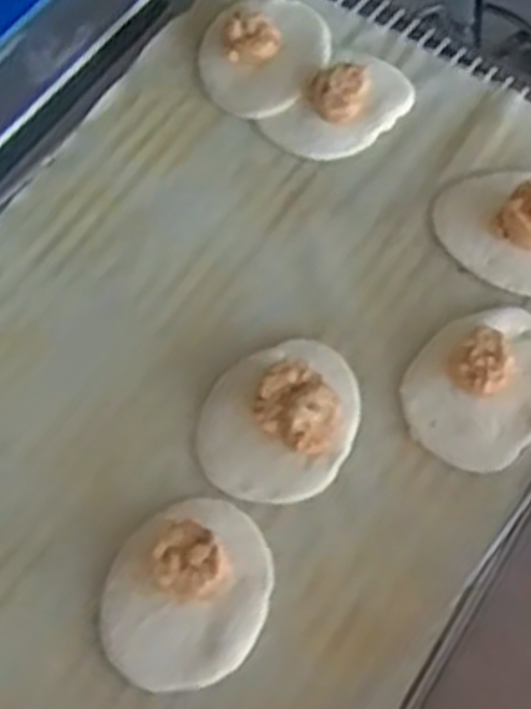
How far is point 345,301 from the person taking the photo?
72.7cm

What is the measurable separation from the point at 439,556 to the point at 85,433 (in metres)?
0.226

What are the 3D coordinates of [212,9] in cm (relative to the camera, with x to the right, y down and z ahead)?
(-3.9, -25.0, 81.8)

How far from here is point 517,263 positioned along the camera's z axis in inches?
27.79

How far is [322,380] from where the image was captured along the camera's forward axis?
683mm

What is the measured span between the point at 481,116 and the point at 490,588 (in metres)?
0.314

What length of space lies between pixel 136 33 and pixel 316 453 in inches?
13.97

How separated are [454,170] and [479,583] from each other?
0.895ft

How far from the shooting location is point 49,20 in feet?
2.715

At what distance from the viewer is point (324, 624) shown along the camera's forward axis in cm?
65.0

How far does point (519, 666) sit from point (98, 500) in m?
0.272

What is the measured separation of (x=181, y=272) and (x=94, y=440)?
12.1 centimetres

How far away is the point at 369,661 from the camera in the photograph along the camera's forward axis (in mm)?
637

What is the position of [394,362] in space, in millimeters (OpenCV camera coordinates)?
(80, 5, 699)

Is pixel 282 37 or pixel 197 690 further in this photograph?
pixel 282 37

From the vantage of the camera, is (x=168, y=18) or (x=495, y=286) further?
(x=168, y=18)

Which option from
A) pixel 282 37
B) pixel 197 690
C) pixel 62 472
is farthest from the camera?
pixel 282 37

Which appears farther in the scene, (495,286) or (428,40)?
(428,40)

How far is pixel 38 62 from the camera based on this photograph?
2.684ft

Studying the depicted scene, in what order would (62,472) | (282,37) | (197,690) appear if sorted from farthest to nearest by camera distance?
(282,37), (62,472), (197,690)

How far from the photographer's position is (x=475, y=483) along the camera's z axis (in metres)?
0.665

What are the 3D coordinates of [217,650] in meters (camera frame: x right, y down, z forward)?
(-0.024, 0.160, 0.647)

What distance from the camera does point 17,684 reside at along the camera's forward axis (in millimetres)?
653
